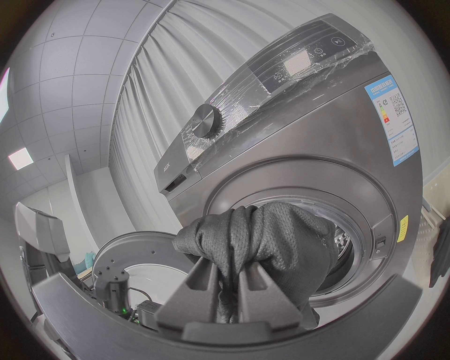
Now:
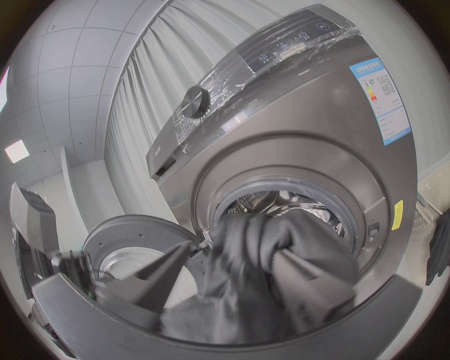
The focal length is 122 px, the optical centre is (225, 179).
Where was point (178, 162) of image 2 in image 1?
[189, 179]
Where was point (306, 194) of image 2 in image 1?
[319, 214]
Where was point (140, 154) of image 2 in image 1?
[146, 165]
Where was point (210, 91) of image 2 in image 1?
[222, 110]
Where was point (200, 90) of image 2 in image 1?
[211, 109]
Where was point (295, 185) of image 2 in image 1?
[309, 206]
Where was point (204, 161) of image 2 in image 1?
[216, 181]
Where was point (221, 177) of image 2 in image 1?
[234, 196]
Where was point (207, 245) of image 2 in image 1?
hidden
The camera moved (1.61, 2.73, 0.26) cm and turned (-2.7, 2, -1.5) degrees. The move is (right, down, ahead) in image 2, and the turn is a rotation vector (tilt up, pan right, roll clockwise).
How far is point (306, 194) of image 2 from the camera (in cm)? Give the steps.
In image 1: (319, 214)
Lens distortion: too large to triangulate
Depth by eye ~ 16.4 cm
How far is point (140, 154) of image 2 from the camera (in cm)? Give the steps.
In image 1: (146, 165)
Lens distortion: too large to triangulate
Depth by eye ~ 135.7 cm
